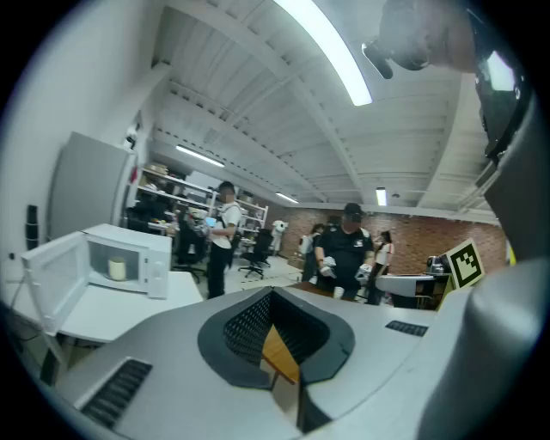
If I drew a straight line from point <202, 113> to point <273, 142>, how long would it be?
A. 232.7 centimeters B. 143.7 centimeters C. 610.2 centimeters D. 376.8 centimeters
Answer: B
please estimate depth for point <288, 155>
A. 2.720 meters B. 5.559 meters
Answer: A
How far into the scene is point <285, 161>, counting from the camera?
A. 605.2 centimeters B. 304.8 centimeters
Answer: B
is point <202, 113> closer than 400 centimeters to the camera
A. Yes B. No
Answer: A
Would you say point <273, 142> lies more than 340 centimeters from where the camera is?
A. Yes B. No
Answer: B
